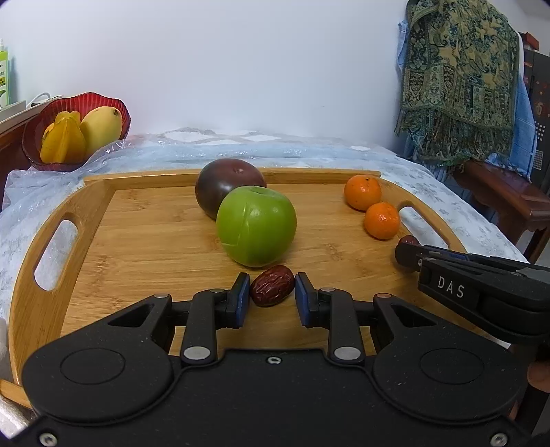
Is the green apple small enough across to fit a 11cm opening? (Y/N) Y
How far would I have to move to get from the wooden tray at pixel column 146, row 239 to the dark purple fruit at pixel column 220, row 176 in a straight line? 8.5cm
